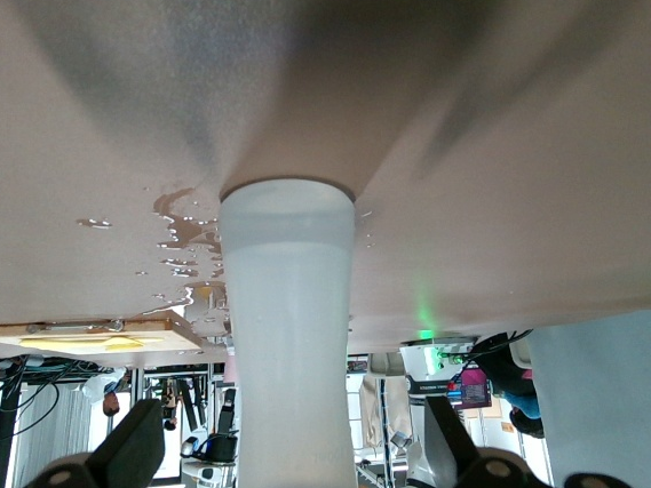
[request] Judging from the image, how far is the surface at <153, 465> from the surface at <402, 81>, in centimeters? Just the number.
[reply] 14.6
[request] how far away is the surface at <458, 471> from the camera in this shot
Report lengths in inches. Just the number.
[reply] 4.5
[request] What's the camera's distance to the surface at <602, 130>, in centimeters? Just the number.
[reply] 18.0
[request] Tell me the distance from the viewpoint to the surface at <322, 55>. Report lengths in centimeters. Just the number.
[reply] 12.8
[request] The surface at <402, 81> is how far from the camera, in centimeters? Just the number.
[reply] 14.2
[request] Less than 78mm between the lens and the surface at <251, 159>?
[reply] No.
